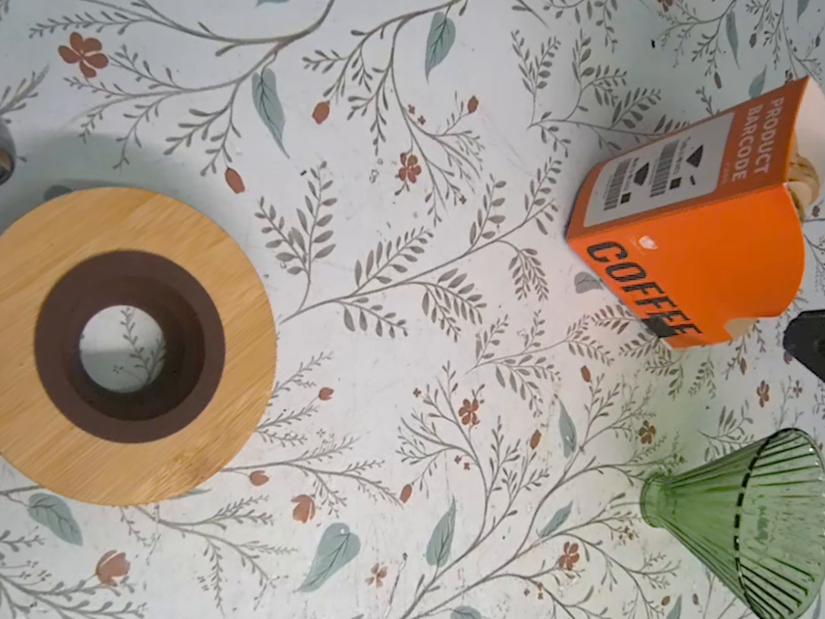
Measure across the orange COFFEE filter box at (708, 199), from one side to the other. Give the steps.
Real size ≈ 9.6 cm
Opposite edges: (680, 132), (759, 317)
Apparent size = √((759 − 680)² + (317 − 132)²) = 201 px
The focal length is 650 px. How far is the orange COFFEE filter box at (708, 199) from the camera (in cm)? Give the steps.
Depth = focal length × real size ÷ apparent size = 650 × 9.6 ÷ 201 = 31.0 cm
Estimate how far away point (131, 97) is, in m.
0.240
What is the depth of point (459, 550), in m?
0.327
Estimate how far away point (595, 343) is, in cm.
37.4
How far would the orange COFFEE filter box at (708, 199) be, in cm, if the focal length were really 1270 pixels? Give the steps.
Depth = focal length × real size ÷ apparent size = 1270 × 9.6 ÷ 201 = 60.7 cm
